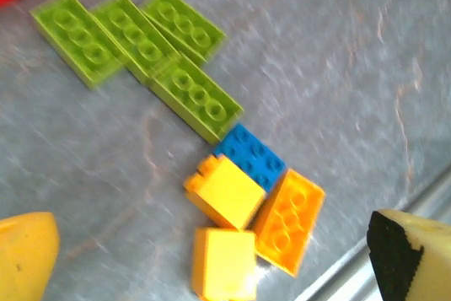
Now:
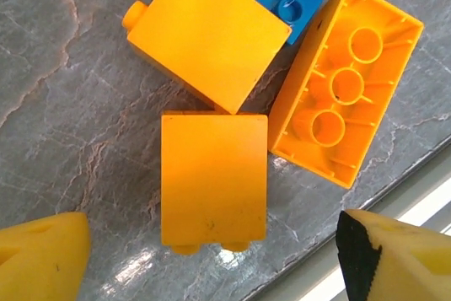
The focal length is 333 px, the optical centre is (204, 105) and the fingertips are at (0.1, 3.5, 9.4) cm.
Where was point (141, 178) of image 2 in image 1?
[181, 268]
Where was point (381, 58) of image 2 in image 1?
[306, 207]
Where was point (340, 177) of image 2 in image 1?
[290, 270]
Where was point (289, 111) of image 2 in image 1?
[263, 232]
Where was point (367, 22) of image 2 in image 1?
[299, 189]
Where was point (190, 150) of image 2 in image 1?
[220, 248]
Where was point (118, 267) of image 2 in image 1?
out of view
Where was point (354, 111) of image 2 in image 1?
[295, 235]
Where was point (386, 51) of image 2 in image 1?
[308, 204]
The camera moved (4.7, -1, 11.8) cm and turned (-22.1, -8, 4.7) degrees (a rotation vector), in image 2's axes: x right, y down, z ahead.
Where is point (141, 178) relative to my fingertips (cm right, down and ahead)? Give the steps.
Match in image 1: (181, 268)
Lens distortion: small
Corrected for the turn = (181, 268) rotated by (22.1, 8, -4.7) degrees = (235, 128)
Shift in x = 235 - 141 = 94 px
Pixels from centre = 235 - 204 = 31 px
Depth = (focal length * move right - pixels from centre * move ahead) / shift = (333 * 4.7 - 31 * 11.8) / 94 = (1565.1 - 365.8) / 94 = 1199.3 / 94 = 12.8 cm
Right of the camera = (x - centre x) * depth / focal length = (141 - 204) * 12.8 / 333 = -2.4 cm
Down from the camera = (y - centre y) * depth / focal length = (178 - 105) * 12.8 / 333 = 2.8 cm
Offset = (right, down, depth) - fingertips = (-2.4, 2.8, 12.8) - (0.1, 3.5, 9.4) = (-2.5, -0.7, 3.4) cm
Is that point where the fingertips would close? no
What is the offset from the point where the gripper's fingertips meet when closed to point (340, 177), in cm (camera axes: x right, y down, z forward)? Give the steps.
Match in image 1: (290, 270)
Lens distortion: small
Corrected for the turn = (290, 270) rotated by (22.1, 8, -4.7) degrees = (338, 125)
Shift in y = 125 - 177 = -52 px
Pixels from centre = 125 - 105 = 20 px
Depth = (focal length * move down - pixels from centre * move ahead) / shift = (333 * (-1) - 20 * 11.8) / (-52) = (-333 - 236) / (-52) = -569 / (-52) = 10.9 cm
Right of the camera = (x - centre x) * depth / focal length = (340 - 204) * 10.9 / 333 = 4.5 cm
Down from the camera = (y - centre y) * depth / focal length = (177 - 105) * 10.9 / 333 = 2.4 cm
Offset = (right, down, depth) - fingertips = (4.5, 2.4, 10.9) - (0.1, 3.5, 9.4) = (4.4, -1.1, 1.5) cm
Is that point where the fingertips would close? no
